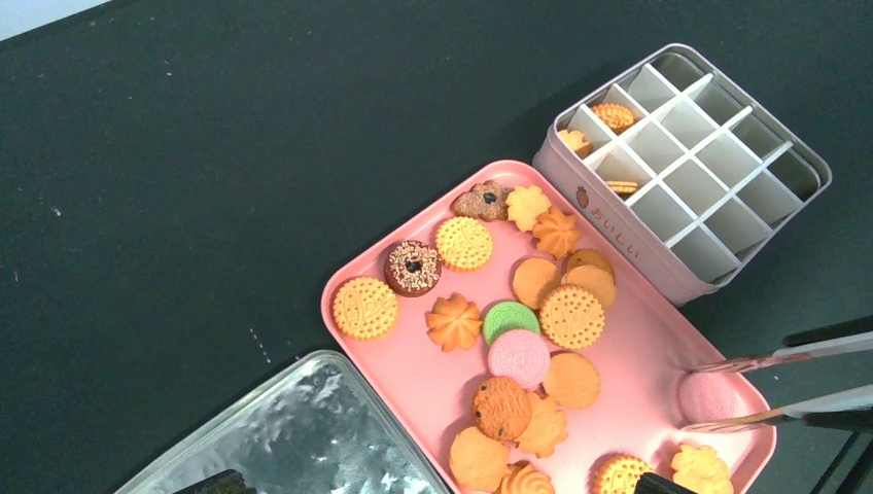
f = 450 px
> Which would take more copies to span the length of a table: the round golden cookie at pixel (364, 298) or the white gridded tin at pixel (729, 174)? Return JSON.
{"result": "the round golden cookie"}
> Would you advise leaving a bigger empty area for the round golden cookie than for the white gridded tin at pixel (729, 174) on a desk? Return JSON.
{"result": "no"}
